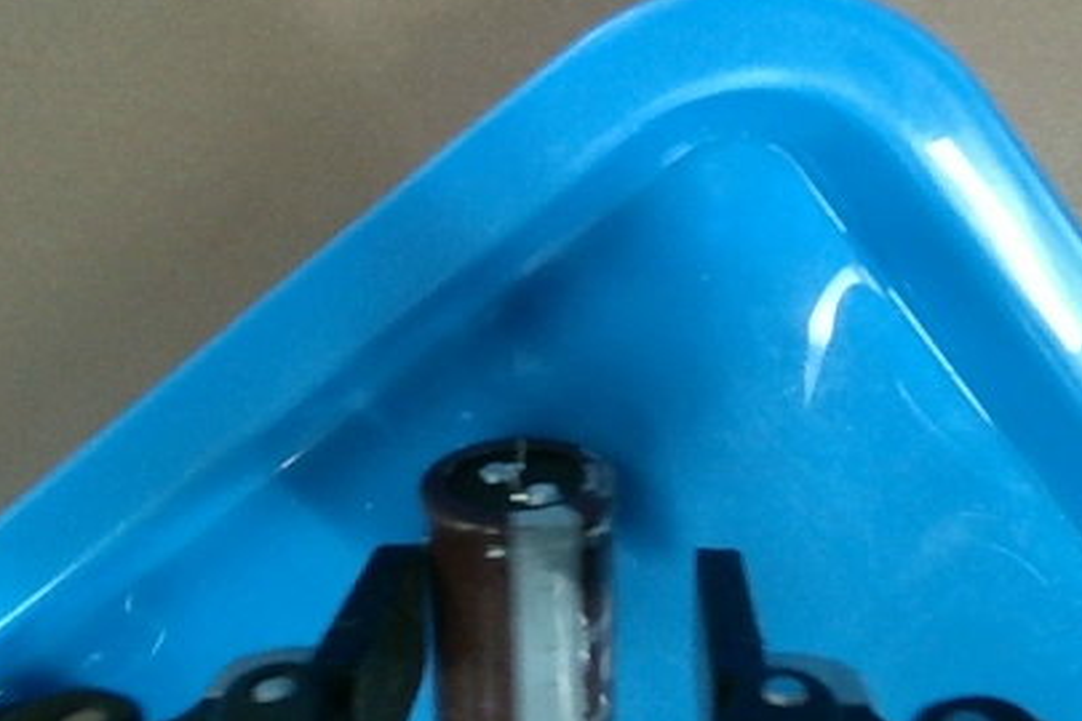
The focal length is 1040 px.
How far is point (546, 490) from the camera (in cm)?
14.9
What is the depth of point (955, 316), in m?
0.16
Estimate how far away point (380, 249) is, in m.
0.13
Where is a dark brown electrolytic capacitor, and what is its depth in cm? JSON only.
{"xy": [519, 506], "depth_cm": 14.5}
